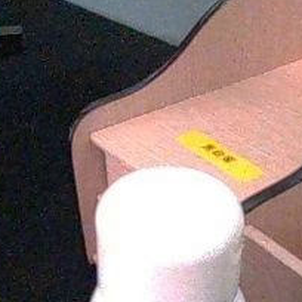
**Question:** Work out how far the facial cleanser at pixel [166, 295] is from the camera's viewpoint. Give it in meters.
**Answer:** 0.122

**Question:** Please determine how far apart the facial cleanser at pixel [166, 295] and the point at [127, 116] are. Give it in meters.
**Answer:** 0.192

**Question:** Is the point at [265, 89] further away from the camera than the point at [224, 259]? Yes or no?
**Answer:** Yes.

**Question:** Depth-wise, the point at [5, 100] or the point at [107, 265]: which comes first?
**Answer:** point at [107, 265]

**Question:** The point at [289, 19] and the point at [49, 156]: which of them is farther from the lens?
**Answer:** point at [49, 156]

